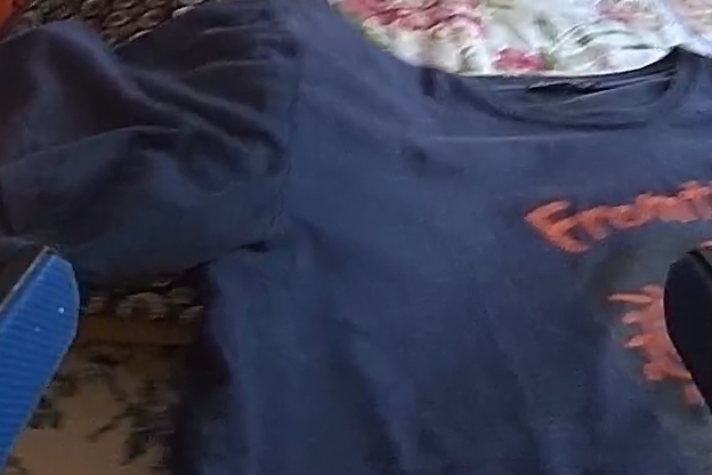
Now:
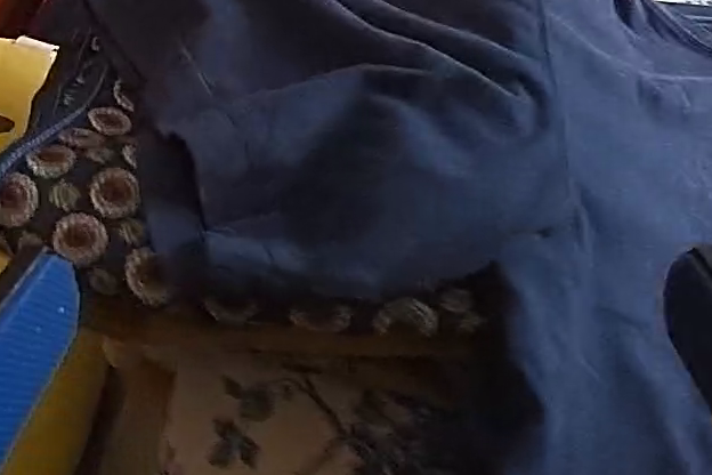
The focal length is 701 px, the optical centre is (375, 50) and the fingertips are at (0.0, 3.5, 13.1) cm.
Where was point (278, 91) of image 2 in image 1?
[69, 145]
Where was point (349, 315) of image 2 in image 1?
[101, 302]
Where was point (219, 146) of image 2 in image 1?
[18, 181]
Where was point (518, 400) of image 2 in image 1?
[214, 371]
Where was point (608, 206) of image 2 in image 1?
[333, 235]
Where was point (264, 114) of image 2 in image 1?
[53, 160]
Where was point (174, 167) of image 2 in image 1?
out of view
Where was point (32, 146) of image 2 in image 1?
out of view
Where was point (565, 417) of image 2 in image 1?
[268, 394]
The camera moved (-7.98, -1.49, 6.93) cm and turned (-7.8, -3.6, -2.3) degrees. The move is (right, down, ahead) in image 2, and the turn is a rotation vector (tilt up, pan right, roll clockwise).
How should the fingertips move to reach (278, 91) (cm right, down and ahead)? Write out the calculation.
Same point in image 1: (69, 145)
Lens distortion: too large to triangulate
Depth ≈ 20.7 cm
Right of the camera = (x - centre x) · depth / focal length = (278 - 375) · 20.7 / 701 = -2.9 cm
Down from the camera = (y - centre y) · depth / focal length = (91 - 50) · 20.7 / 701 = 1.2 cm
From the fingertips = (right, down, depth) - fingertips = (-2.9, 1.2, 20.7) - (0.0, 3.5, 13.1) = (-2.9, -2.3, 7.6) cm
Between the fingers? no
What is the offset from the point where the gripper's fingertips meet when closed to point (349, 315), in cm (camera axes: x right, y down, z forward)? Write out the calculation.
Same point in image 1: (101, 302)
Lens distortion: too large to triangulate
Depth ≈ 17.6 cm
Right of the camera ≈ -0.7 cm
Down from the camera ≈ 7.0 cm
From the fingertips = (right, down, depth) - fingertips = (-0.7, 7.0, 17.6) - (0.0, 3.5, 13.1) = (-0.7, 3.5, 4.5) cm
Between the fingers? no
